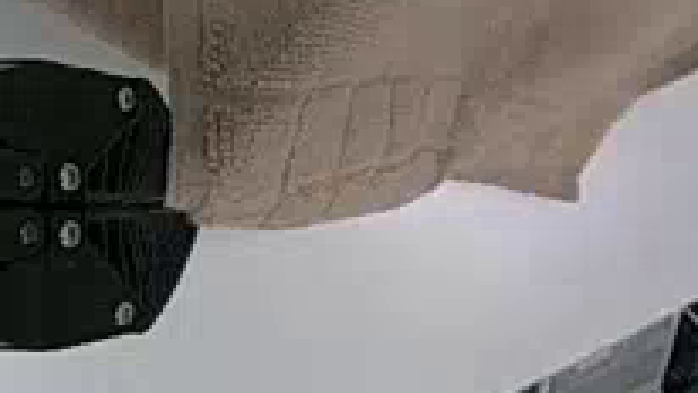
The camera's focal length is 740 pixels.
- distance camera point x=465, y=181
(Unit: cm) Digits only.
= 39.8
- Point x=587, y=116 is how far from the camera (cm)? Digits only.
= 39.9
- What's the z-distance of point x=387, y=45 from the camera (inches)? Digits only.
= 11.5
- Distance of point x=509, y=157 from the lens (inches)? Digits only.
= 15.4
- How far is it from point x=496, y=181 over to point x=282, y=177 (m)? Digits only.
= 0.153
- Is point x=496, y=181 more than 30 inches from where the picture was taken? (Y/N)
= N
